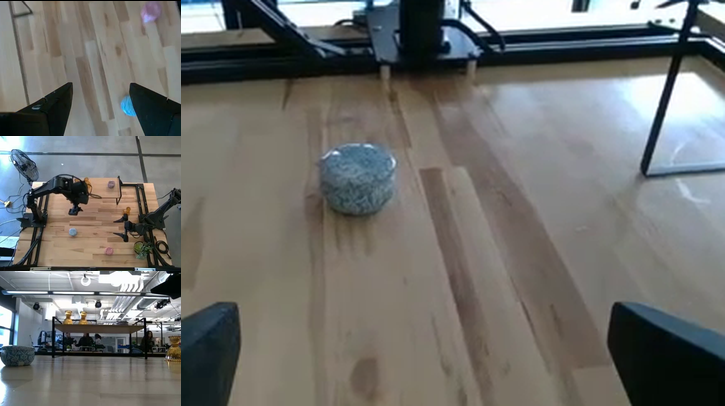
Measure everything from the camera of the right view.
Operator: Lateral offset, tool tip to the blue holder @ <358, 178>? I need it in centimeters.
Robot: Probably 3.2cm to the left.
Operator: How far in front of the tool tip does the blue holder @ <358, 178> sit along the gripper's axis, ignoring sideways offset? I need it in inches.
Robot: Around 12.3in forward.
